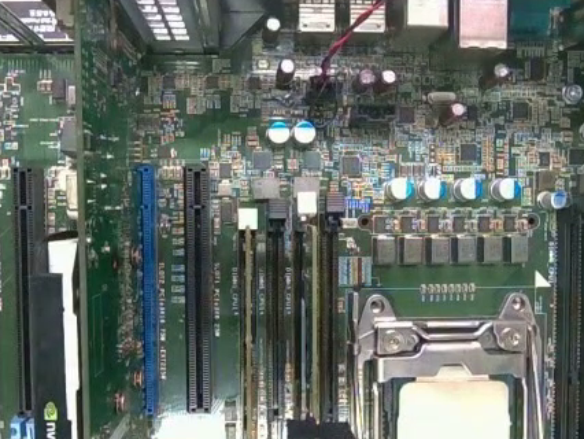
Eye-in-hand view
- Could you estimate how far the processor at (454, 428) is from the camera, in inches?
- 8.0 in.
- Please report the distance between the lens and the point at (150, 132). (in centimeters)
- 20.3 cm.
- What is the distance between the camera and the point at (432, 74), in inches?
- 8.3 in.
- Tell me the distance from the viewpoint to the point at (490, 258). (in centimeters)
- 20.6 cm.
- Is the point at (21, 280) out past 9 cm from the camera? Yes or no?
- Yes.
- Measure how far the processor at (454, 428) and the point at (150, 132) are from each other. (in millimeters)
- 160 mm.
